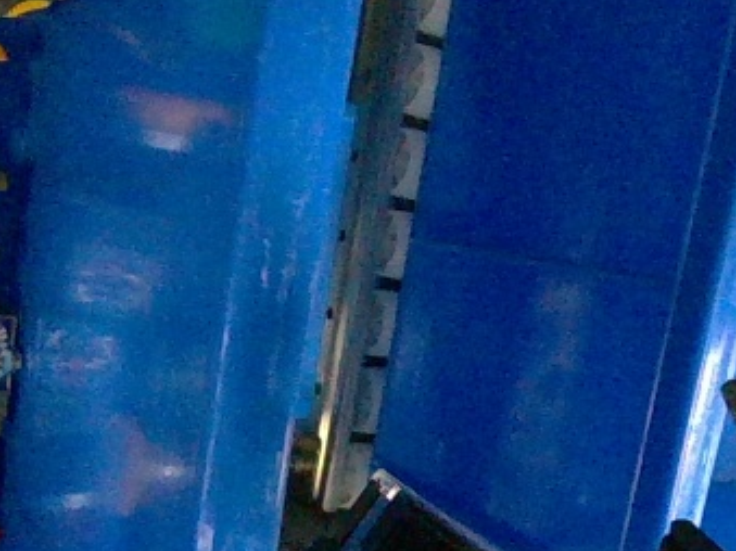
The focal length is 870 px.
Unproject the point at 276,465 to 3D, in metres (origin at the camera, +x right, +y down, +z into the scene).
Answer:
(-0.017, 0.036, 0.162)

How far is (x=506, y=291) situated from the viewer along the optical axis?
0.329m

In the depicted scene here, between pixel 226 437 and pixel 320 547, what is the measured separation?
0.071 m

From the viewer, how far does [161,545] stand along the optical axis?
17.4 centimetres

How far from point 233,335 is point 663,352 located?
14.3 cm

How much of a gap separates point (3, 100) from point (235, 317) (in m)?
0.166

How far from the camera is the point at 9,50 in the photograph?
0.276m

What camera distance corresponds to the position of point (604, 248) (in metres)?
0.278

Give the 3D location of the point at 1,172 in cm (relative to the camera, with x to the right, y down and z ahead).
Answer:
(-11.1, -3.1, 27.2)

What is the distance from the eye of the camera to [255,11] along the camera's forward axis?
0.509 ft

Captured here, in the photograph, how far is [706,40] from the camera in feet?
0.809

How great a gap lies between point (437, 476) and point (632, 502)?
0.123 metres

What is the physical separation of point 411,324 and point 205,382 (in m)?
0.238

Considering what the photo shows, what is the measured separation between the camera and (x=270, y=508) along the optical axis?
164 millimetres

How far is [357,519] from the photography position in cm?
12.2

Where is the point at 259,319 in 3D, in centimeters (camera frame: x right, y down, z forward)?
(-1.9, 0.8, 15.7)

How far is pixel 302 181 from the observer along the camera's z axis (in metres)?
0.157
